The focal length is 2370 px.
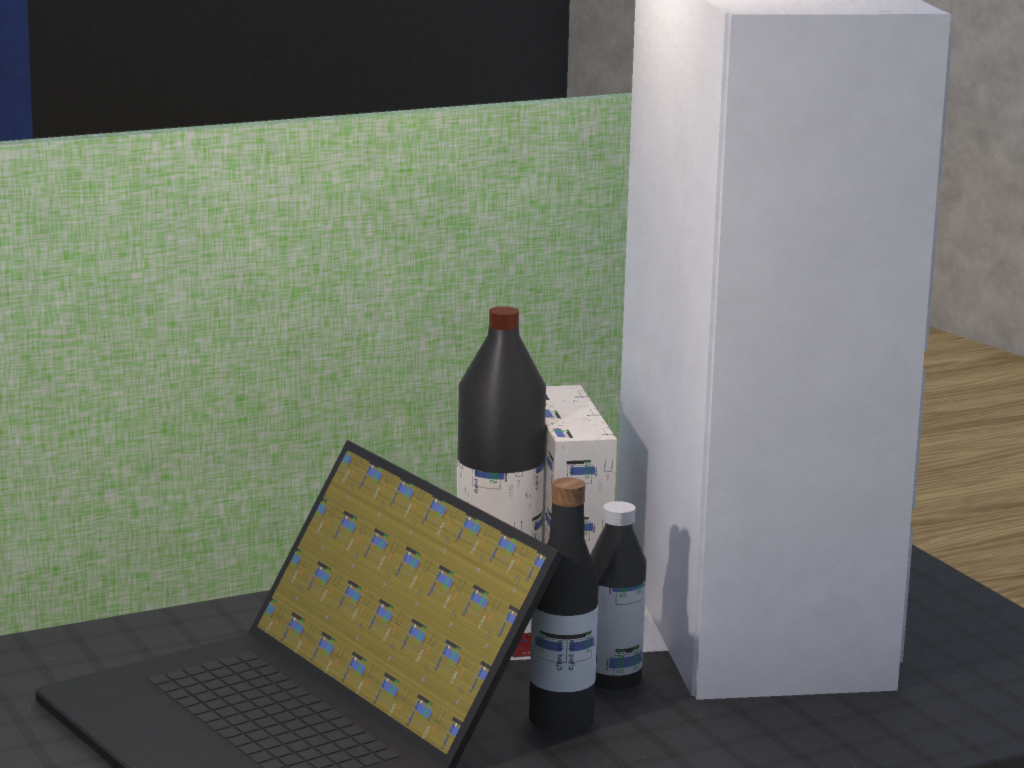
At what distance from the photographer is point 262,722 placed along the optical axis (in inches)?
84.39

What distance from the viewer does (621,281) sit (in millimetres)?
2964

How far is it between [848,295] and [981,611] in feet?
1.587

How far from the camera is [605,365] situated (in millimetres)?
2989

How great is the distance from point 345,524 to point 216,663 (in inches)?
7.11

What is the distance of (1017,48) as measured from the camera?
214.44 inches

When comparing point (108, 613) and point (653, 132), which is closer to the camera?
point (653, 132)

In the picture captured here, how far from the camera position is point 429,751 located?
6.863 ft

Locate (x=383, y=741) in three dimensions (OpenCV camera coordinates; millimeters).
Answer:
(-114, 318, 2115)

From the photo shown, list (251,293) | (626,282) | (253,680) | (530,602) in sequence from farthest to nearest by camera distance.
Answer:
(251,293) → (626,282) → (253,680) → (530,602)

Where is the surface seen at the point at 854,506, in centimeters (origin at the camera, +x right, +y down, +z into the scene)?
(31.7, 11.4, 220.2)

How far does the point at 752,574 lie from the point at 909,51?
50.2 centimetres

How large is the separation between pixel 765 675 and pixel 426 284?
0.793 m

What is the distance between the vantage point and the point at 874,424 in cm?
217.9

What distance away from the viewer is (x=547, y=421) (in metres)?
2.407

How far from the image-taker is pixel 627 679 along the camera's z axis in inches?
88.79

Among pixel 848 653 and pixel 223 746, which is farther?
pixel 848 653
